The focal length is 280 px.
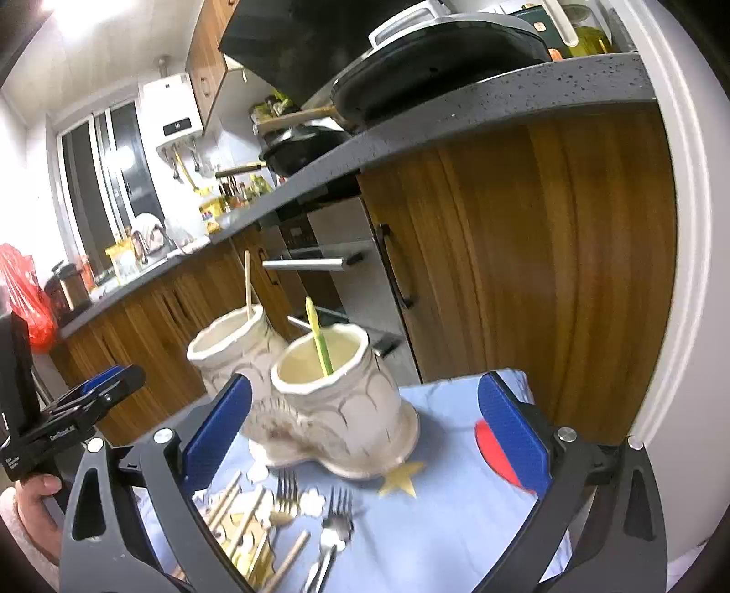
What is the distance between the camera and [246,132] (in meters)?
1.466

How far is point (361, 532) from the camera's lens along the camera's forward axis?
6.40 inches

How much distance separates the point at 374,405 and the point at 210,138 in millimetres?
2059

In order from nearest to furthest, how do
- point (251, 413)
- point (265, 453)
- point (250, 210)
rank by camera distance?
point (251, 413)
point (265, 453)
point (250, 210)

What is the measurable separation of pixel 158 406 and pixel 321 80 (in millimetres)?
1728

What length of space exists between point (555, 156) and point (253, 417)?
35.9cm

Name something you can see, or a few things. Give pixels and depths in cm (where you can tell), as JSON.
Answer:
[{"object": "shorter jar", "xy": [338, 406], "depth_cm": 17.8}, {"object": "yellow-green plastic utensil", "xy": [320, 342], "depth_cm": 22.0}, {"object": "white wall", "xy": [680, 274]}]

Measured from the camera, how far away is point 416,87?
0.777 feet

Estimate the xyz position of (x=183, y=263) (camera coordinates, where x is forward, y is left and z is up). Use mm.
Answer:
(1134, 844, 172)

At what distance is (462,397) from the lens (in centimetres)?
25.7

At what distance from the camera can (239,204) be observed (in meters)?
1.485

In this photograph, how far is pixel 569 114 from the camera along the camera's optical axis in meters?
0.158

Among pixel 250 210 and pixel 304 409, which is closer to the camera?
pixel 304 409

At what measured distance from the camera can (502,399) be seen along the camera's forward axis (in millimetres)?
86

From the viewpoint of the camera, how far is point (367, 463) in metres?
0.201

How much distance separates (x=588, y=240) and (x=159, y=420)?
5.577ft

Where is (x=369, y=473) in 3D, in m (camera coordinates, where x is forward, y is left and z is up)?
(0.197, -0.006, -0.141)

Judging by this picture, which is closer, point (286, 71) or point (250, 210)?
point (250, 210)
